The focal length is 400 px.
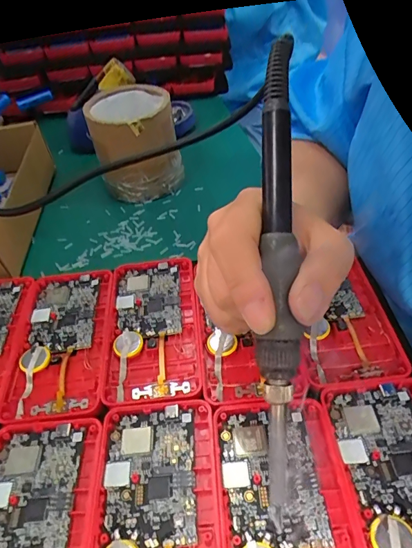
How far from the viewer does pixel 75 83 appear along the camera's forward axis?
0.613 meters

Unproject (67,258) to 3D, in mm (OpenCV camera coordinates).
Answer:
(-127, -14, 366)

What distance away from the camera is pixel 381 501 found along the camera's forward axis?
0.629 feet

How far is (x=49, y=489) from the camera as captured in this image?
8.13 inches

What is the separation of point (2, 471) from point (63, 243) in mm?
218

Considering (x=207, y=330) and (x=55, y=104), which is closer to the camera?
(x=207, y=330)

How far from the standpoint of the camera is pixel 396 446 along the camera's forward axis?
0.208 meters

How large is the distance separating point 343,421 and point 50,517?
15.9 centimetres

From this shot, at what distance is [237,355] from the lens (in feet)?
0.847

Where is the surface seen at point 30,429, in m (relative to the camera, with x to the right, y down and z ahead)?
(-0.101, 0.090, 0.229)

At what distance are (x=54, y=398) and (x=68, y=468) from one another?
4.9 centimetres

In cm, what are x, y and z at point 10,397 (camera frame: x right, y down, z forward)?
(-12.2, 7.7, 24.8)

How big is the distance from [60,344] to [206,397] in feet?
0.365

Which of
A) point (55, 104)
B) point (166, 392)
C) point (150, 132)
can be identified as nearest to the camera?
point (166, 392)

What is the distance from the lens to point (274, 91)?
17.4 centimetres

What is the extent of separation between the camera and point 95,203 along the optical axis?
0.419m

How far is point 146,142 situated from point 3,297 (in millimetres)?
189

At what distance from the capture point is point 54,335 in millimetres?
281

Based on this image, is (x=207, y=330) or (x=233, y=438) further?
(x=207, y=330)

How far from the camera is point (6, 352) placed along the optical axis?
0.897 ft

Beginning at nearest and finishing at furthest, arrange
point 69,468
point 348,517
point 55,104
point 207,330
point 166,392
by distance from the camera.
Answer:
point 348,517 → point 69,468 → point 166,392 → point 207,330 → point 55,104

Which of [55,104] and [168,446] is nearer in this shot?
[168,446]

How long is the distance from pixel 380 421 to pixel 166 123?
31.4cm
